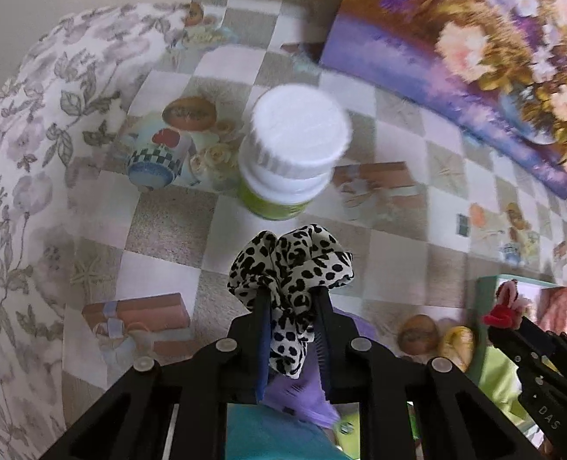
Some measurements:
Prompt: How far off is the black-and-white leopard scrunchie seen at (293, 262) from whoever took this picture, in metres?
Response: The black-and-white leopard scrunchie seen at (293, 262) sits about 0.122 m away.

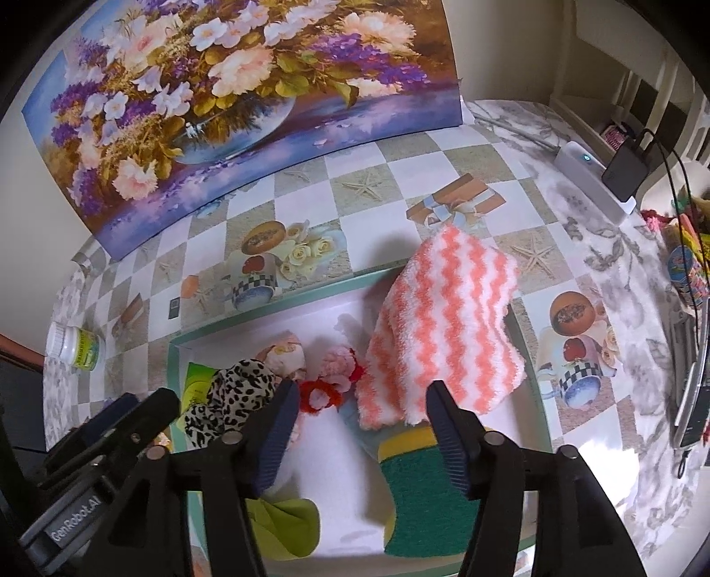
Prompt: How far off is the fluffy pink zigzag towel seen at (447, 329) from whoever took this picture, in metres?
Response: The fluffy pink zigzag towel seen at (447, 329) sits about 0.146 m away.

